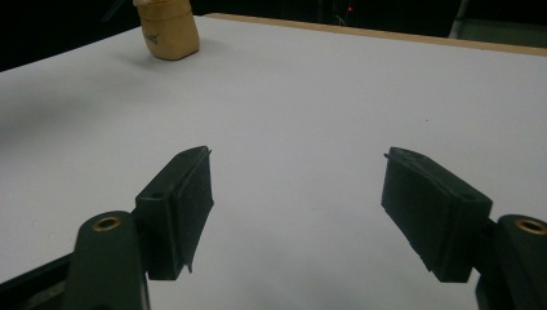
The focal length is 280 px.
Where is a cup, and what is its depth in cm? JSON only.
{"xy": [168, 22], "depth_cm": 38.1}
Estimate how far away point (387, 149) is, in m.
0.222
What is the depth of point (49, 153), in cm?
25.8
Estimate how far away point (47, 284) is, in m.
0.061
